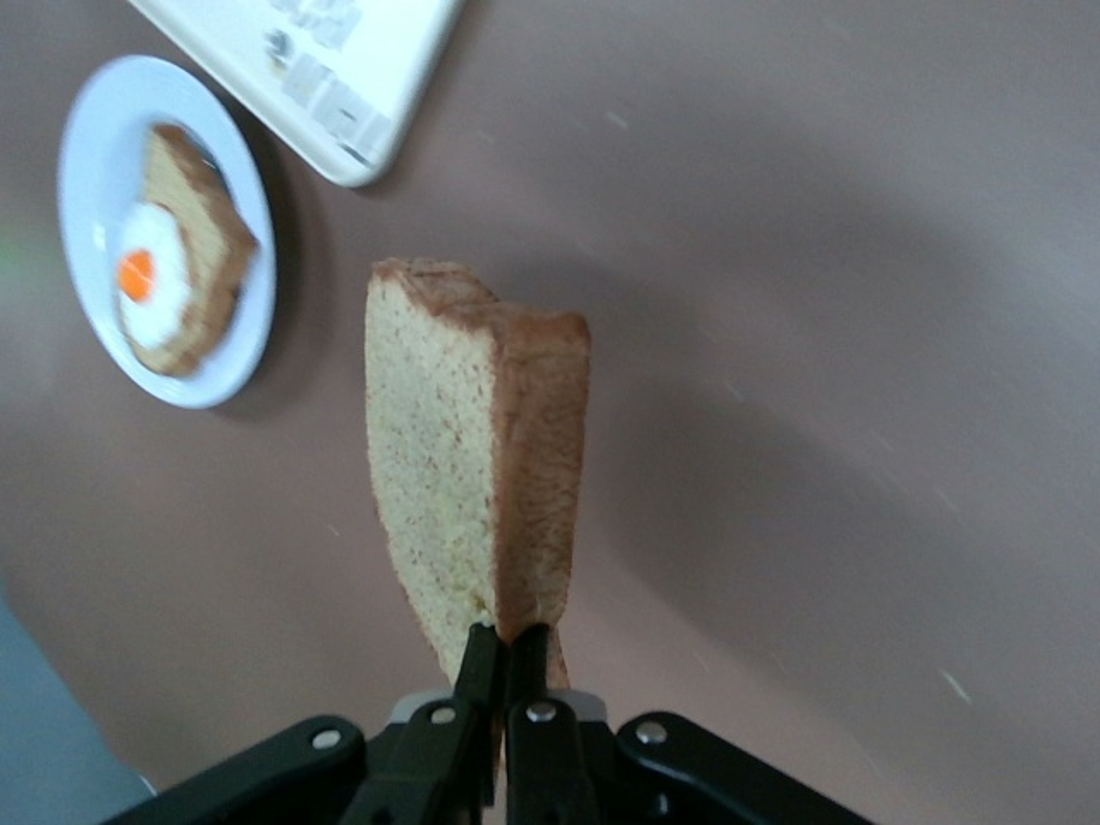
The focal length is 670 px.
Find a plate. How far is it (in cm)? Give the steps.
Position in the image: (134, 93)
Edge pixels: (123, 57), (211, 405)
Apparent size = sqrt((211 - 123)**2 + (405 - 57)**2) = 359 px
Real size ~ 22.5 cm
Depth = focal length * real size / apparent size = 670 * 22.5 / 359 = 42.0 cm
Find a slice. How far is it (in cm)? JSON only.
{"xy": [475, 377], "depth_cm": 13.4}
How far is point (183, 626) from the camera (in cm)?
59.1
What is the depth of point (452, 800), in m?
0.10
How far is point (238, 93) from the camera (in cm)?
39.3
